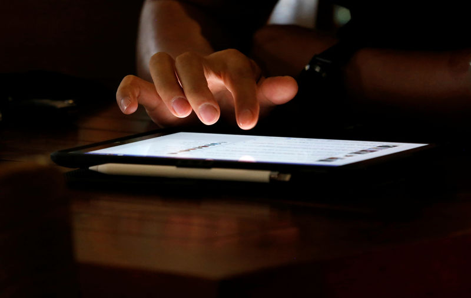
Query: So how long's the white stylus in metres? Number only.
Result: 0.146
